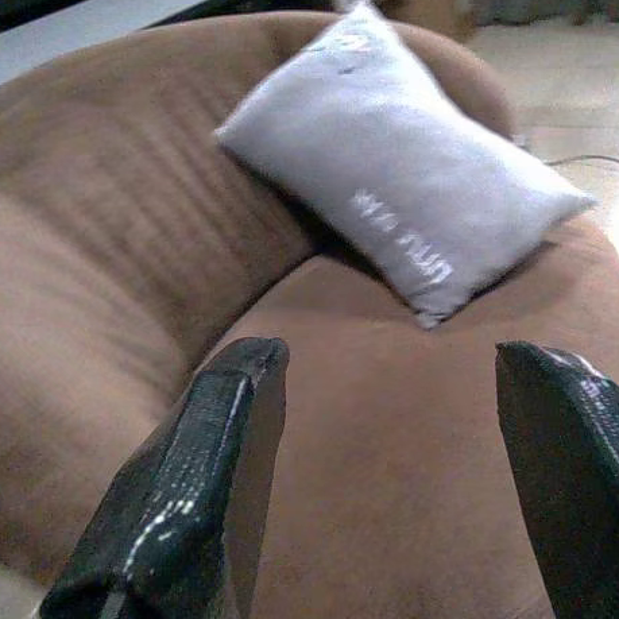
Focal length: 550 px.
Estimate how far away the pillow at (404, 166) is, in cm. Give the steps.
Real size: about 20.7 cm
Opposite edges: (343, 235), (457, 108)
Size in the image = sqrt((457 - 343)^2 + (235 - 108)^2) = 171 px
Depth = focal length * real size / size in the image = 550 * 20.7 / 171 = 66.6 cm
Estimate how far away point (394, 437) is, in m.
0.528
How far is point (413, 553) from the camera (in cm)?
45.1
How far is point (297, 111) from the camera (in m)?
0.698
